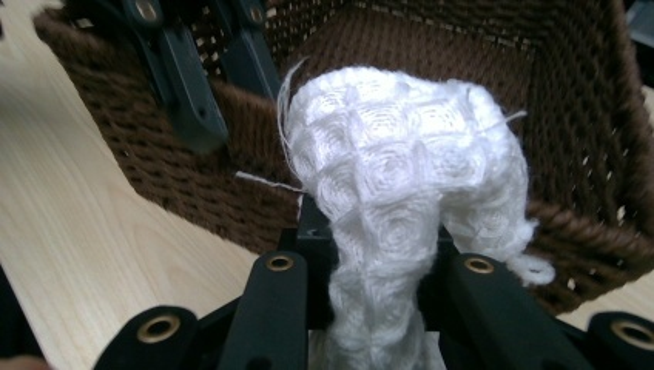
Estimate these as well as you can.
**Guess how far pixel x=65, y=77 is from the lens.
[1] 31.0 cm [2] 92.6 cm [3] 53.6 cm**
1

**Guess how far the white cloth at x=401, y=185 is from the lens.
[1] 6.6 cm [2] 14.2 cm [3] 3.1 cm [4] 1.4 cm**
1

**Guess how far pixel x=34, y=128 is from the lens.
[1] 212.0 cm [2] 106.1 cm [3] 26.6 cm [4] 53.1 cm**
3

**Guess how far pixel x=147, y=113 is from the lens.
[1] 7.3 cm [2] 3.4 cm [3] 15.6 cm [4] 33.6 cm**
3

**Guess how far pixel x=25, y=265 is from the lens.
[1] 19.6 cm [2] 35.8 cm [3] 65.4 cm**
1

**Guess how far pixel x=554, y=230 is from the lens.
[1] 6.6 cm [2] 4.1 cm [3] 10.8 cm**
3

